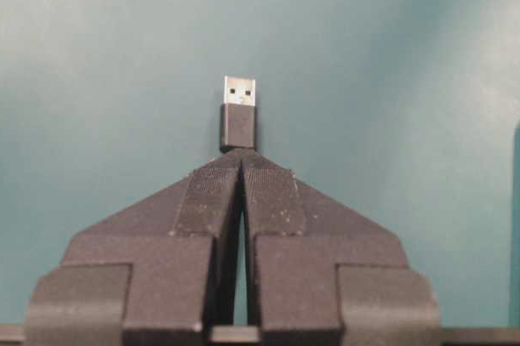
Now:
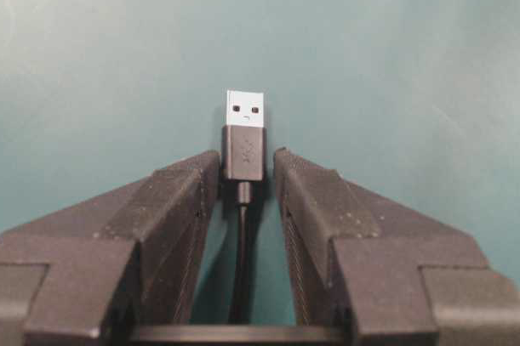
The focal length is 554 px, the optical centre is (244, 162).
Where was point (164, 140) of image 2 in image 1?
[191, 130]
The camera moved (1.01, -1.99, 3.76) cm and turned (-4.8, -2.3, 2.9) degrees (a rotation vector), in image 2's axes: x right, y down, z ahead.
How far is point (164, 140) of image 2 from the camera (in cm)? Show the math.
In image 1: (191, 130)
Lens distortion: small
With the camera's turn undone = (191, 130) rotated by (4.8, 2.3, -2.9) degrees = (210, 85)
Shift in y = 85 - 140 = -55 px
Pixels from centre = 85 - 162 = -77 px
Depth = (focal length · move down - pixels from centre · move ahead) / shift = (554 · (-1.99) - (-77) · 3.76) / (-55) = (-1102.46 - (-289.52)) / (-55) = -812.94 / (-55) = 14.8 cm
